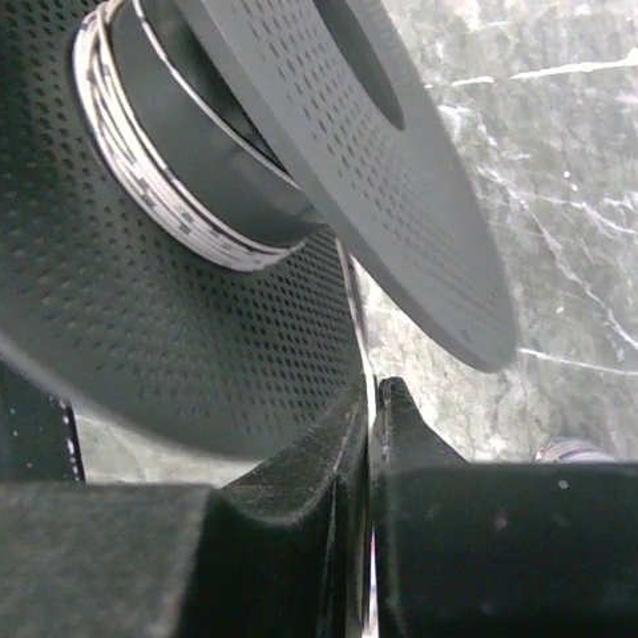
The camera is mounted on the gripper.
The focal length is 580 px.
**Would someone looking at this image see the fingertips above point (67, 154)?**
no

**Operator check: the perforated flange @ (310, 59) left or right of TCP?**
left

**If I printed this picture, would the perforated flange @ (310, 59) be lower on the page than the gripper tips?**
no

